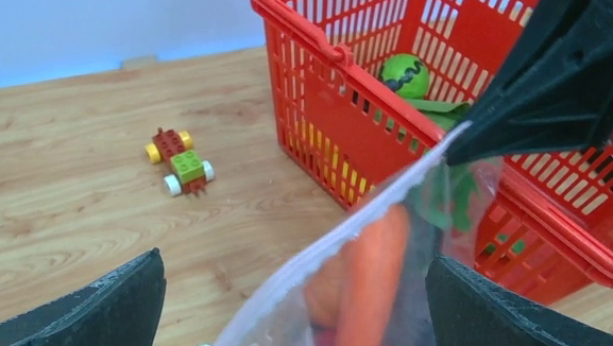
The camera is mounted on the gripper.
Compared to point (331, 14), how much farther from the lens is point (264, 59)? About 8.0in.
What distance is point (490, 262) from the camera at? About 16.5in.
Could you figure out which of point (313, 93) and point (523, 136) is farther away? Point (313, 93).
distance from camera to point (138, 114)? About 27.2in.
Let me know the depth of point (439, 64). About 27.9in.
